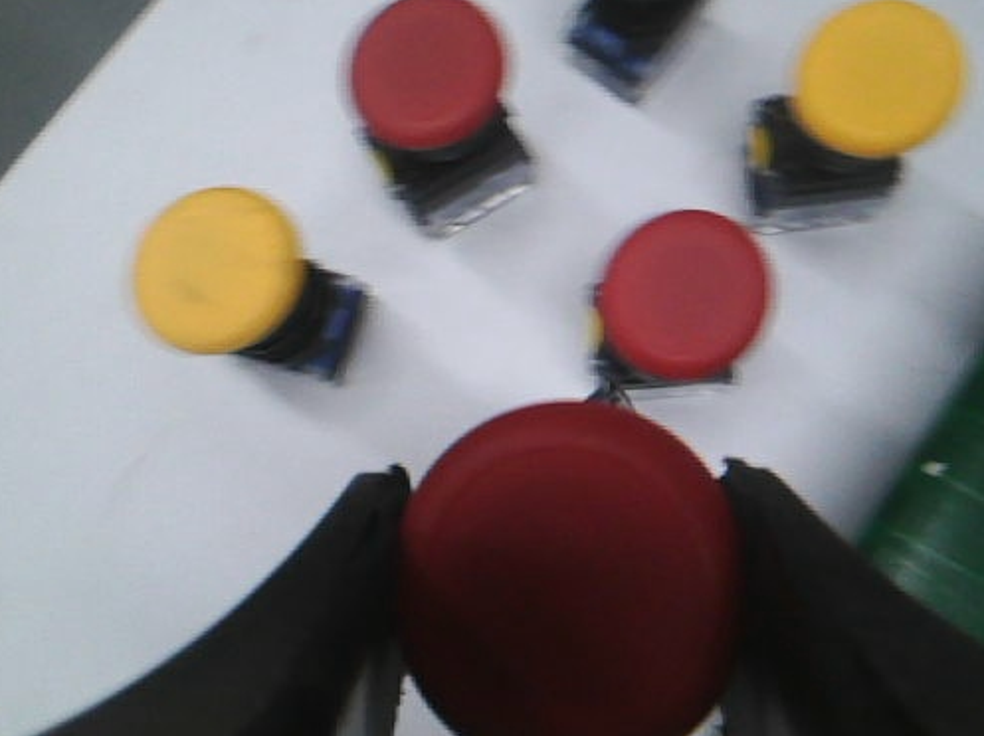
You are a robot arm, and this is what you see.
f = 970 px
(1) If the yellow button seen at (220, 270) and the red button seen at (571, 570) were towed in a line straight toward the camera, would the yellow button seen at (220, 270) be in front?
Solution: No.
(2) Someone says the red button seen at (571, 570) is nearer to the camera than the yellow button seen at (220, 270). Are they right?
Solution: Yes.
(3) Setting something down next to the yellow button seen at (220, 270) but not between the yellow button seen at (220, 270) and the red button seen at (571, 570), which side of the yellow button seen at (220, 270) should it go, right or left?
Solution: Left.
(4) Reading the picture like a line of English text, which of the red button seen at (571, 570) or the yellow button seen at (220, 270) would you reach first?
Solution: The yellow button.
